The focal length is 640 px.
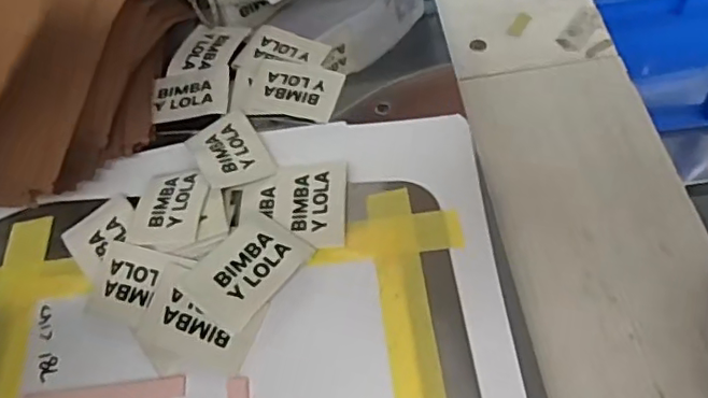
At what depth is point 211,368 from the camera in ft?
1.036

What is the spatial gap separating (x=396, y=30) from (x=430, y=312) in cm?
30.2

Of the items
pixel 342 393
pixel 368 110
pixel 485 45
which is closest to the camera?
pixel 342 393

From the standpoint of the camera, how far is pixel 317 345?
1.050 ft

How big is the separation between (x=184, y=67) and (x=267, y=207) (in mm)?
135

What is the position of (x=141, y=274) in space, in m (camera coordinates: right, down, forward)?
(-0.114, 0.041, 0.341)

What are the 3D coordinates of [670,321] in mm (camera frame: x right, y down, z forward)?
(162, 62, 325)

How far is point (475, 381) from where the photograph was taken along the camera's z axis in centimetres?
30.6

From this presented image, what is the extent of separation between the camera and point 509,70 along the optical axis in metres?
0.434

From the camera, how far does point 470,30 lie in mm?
456

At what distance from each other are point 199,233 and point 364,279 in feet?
0.306

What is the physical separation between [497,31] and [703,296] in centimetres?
22.5

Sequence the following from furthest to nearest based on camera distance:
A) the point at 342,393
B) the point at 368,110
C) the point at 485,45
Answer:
the point at 368,110 > the point at 485,45 > the point at 342,393

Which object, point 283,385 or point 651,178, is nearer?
point 283,385

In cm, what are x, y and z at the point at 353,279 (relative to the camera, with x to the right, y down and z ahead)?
(0.0, 4.2, 33.7)

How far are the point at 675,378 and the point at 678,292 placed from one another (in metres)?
0.046

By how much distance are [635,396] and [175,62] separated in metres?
0.347

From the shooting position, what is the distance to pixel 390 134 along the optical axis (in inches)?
15.32

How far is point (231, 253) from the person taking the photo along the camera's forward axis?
0.342 metres

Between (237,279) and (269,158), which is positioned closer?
(237,279)

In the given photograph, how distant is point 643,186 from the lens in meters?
0.372

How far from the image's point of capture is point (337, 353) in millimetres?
317

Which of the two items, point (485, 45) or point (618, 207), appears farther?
point (485, 45)
